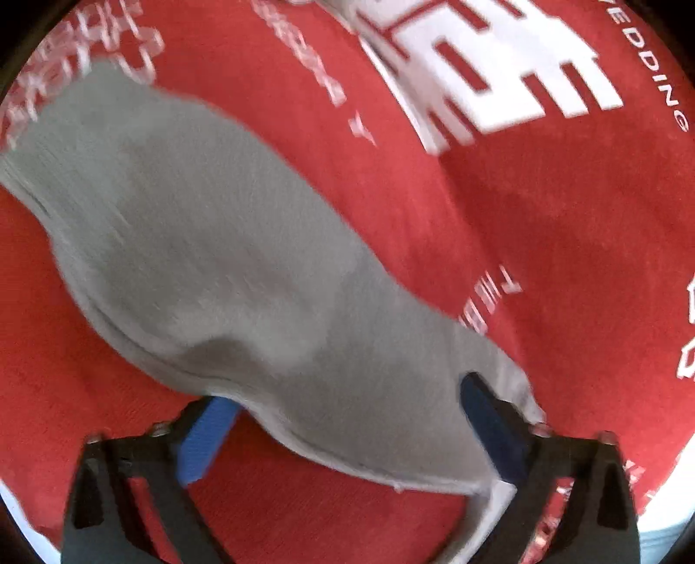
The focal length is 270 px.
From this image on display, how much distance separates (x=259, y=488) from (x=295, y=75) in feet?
0.829

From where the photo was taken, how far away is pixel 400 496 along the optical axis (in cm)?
12.3

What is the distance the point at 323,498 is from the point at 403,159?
26.4 centimetres

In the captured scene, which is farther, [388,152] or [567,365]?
[567,365]

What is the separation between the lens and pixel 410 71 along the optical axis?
0.232 meters

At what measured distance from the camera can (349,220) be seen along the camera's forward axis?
6.38 inches

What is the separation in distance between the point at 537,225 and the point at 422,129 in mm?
177

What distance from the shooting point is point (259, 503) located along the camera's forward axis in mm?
85

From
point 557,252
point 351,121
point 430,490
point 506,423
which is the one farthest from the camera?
point 557,252

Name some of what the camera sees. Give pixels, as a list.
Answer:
- grey knitted jumper (226, 243)

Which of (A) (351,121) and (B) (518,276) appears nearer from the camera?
(A) (351,121)

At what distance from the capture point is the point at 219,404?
3.22 inches

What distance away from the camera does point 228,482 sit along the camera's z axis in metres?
0.082

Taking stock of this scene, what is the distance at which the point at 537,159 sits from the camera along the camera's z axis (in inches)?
8.17

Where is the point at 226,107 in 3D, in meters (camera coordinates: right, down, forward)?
(-0.068, -0.106, 0.111)

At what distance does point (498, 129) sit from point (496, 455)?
302 millimetres

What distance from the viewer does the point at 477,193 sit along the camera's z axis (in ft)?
0.908

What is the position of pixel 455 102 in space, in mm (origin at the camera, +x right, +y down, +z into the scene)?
(123, -222, 228)
